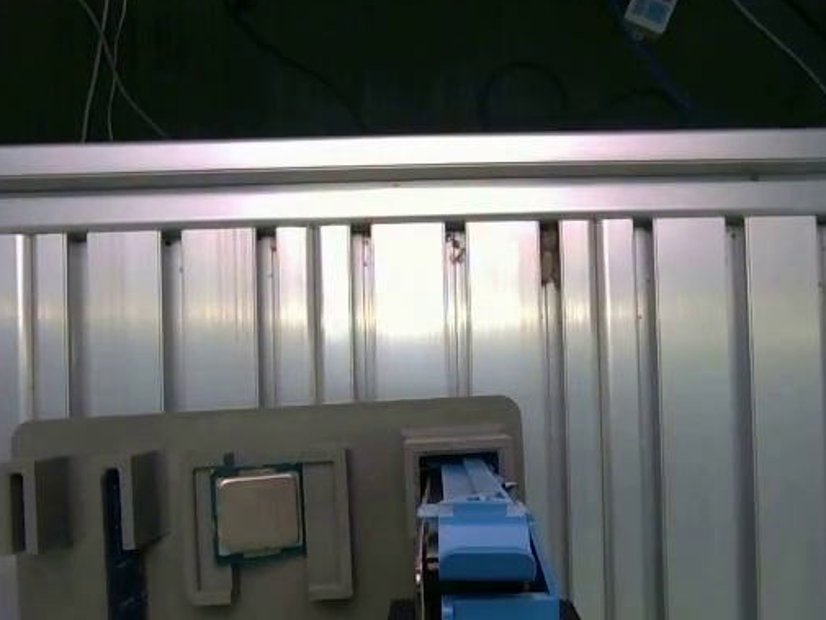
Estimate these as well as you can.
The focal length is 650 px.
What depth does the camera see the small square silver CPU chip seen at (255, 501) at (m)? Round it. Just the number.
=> 0.25
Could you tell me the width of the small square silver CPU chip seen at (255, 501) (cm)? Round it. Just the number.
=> 3
